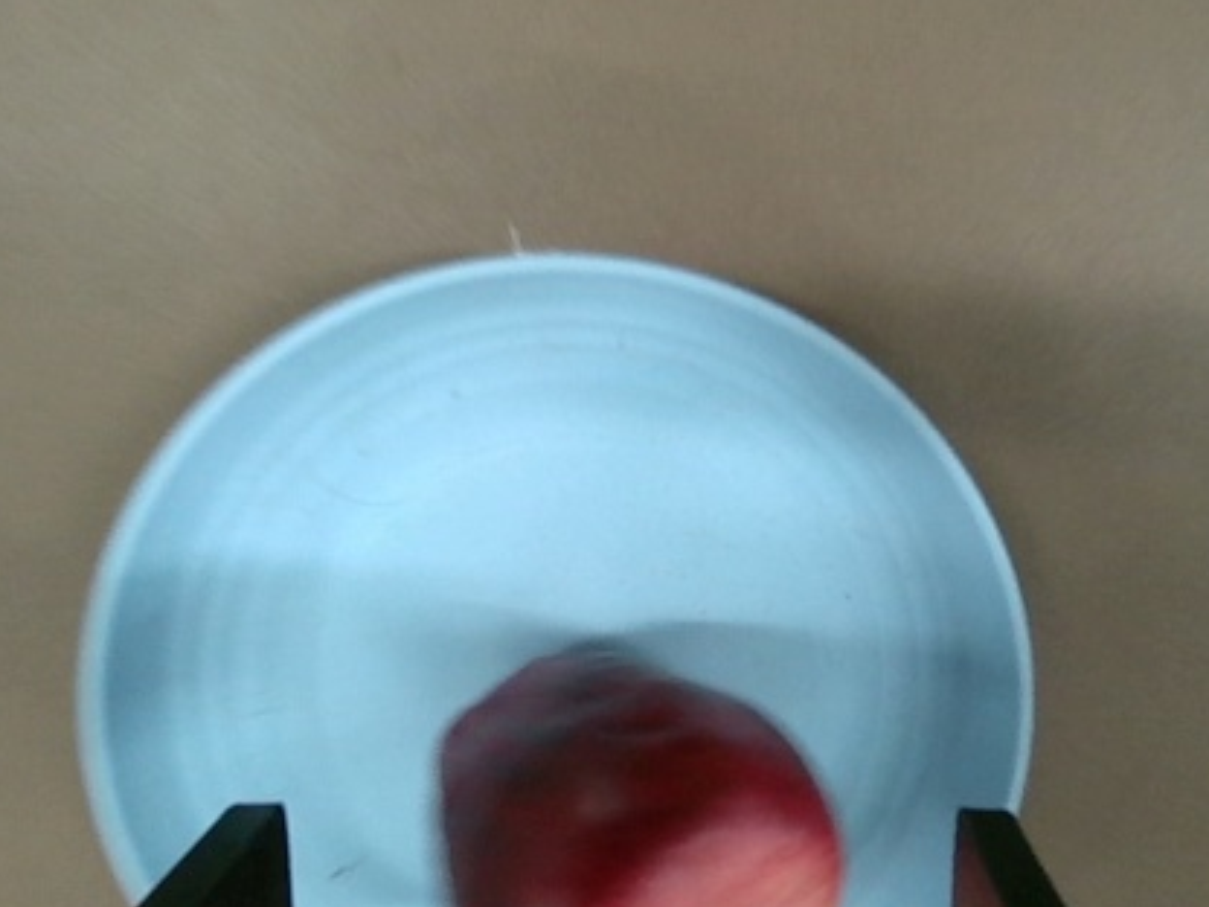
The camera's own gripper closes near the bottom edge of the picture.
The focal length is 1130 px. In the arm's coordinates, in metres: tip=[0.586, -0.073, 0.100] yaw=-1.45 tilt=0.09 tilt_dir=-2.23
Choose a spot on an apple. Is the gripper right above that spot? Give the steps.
Apple: at (640, 829)
Going straight down, the gripper lands at: (621, 764)
Gap right in the picture ~ 0.003 m
Gap up in the picture ~ -0.008 m
Picture right, in the arm's axes = (cos(yaw), sin(yaw)) = (cos(-1.45), sin(-1.45)) = (0.121, -0.993)
Picture up, in the arm's axes = (-sin(yaw), cos(yaw)) = (0.993, 0.121)
Move = gap right * picture right + gap up * picture up = 0.003 * (0.121, -0.993) + (-0.008) * (0.993, 0.121) = (-0.008, -0.004) m
Target = tip + move = (0.586, -0.073) + (-0.008, -0.004) = (0.578, -0.077) m
Distance to move = sqrt((-0.008)**2 + (-0.004)**2) = 0.009 m
Lined up (within 0.02 m)? 0.009 < 0.02, so yes
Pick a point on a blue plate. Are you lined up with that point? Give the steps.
Blue plate: at (492, 463)
Going straight down, the gripper lands at: (621, 764)
Gap right in the picture ~ -0.028 m
Gap up in the picture ~ 0.046 m
Picture right, in the arm's axes = (cos(yaw), sin(yaw)) = (cos(-1.45), sin(-1.45)) = (0.121, -0.993)
Picture up, in the arm's axes = (-sin(yaw), cos(yaw)) = (0.993, 0.121)
Move = gap right * picture right + gap up * picture up = -0.028 * (0.121, -0.993) + 0.046 * (0.993, 0.121) = (0.042, 0.033) m
Target = tip + move = (0.586, -0.073) + (0.042, 0.033) = (0.628, -0.040) m
Distance to move = sqrt(0.042**2 + 0.033**2) = 0.053 m
Lined up (within 0.02 m)? 0.053 >= 0.02, so no
